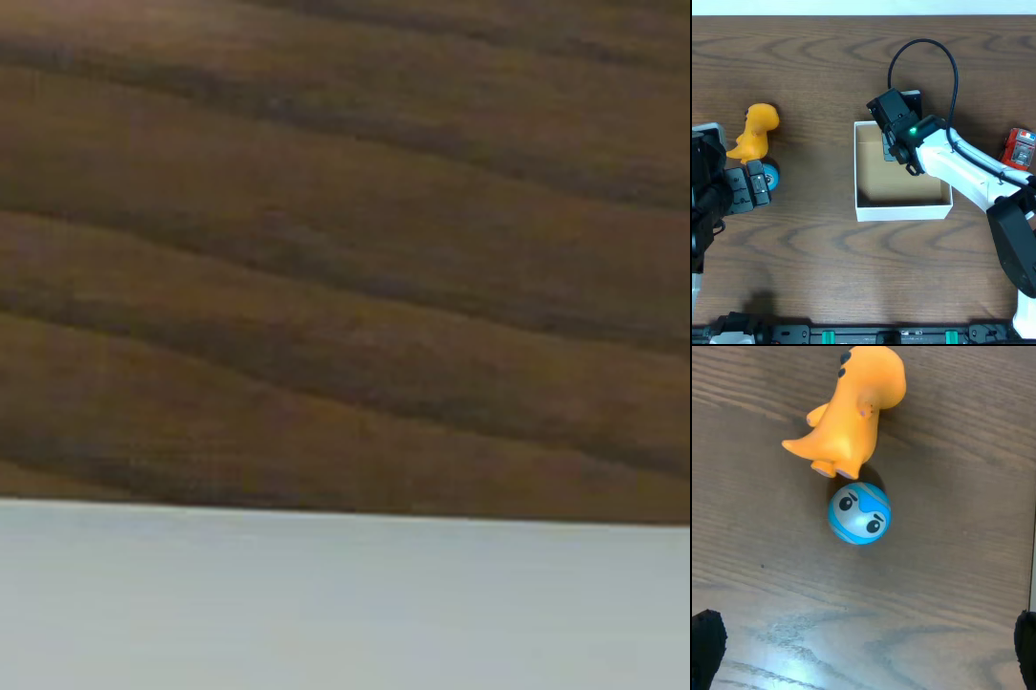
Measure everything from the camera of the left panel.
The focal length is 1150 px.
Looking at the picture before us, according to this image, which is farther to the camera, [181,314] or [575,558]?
[181,314]

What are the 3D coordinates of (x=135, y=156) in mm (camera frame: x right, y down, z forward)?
(-25, -23, 139)

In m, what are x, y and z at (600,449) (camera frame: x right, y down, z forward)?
(0.032, 0.013, 0.143)

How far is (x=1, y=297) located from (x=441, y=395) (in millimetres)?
54

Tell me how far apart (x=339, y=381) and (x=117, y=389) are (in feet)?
0.088

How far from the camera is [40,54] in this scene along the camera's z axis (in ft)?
0.454

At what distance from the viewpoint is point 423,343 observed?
0.464 feet

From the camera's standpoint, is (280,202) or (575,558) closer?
(575,558)

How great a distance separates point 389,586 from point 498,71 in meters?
0.074

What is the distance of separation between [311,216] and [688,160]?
4.9 cm

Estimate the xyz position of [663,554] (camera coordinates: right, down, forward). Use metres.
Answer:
(0.035, 0.023, 0.123)

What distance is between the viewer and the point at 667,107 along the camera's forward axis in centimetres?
14.7

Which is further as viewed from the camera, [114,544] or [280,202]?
[280,202]

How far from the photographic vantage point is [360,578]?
0.327 ft

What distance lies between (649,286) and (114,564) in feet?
0.257

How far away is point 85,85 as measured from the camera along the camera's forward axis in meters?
0.139

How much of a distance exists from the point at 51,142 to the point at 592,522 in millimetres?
81

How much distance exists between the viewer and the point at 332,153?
0.464ft

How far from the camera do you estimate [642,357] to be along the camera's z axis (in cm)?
14.4

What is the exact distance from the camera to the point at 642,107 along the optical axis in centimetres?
14.6

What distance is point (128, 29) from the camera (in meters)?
0.140
